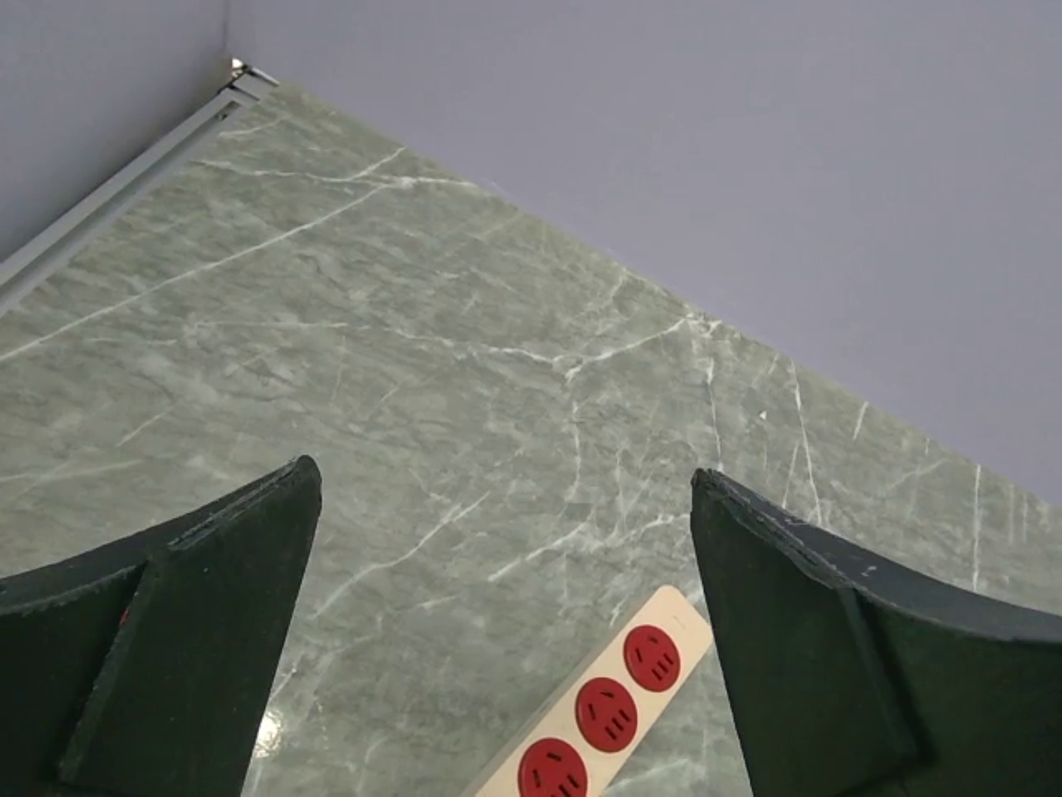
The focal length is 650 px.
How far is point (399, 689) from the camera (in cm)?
33.5
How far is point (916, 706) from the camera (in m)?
0.06
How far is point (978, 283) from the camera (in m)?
0.54
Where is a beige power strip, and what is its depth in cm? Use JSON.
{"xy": [569, 751], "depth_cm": 32.2}
